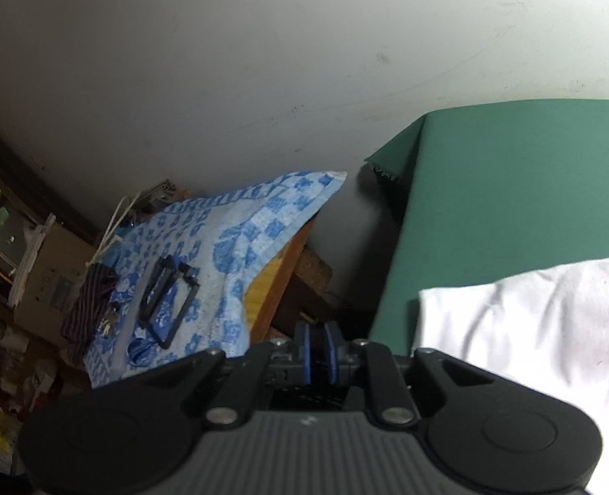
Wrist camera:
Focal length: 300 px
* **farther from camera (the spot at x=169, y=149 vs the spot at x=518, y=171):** spot at x=169, y=149
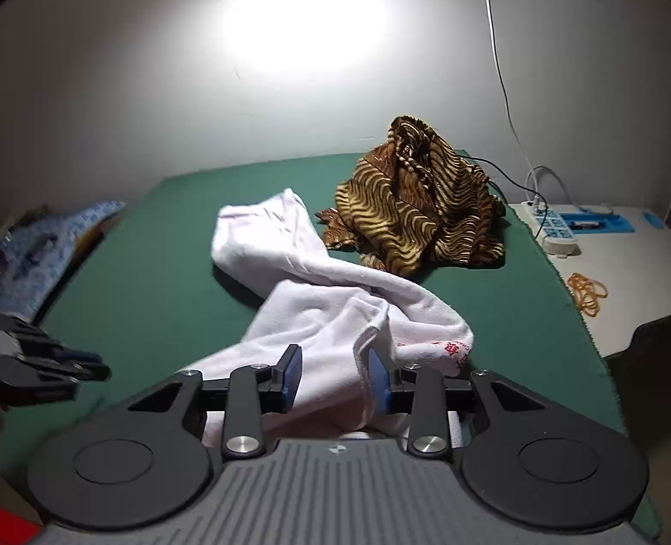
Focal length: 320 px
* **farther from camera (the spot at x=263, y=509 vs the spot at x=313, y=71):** spot at x=313, y=71
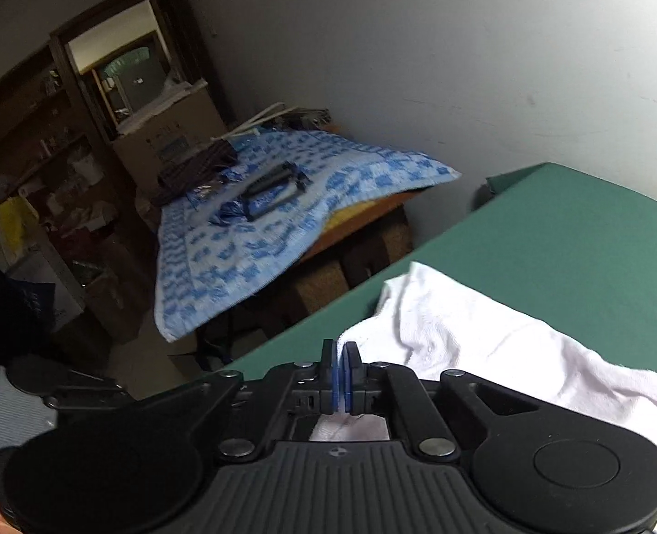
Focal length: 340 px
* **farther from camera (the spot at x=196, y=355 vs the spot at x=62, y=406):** spot at x=196, y=355
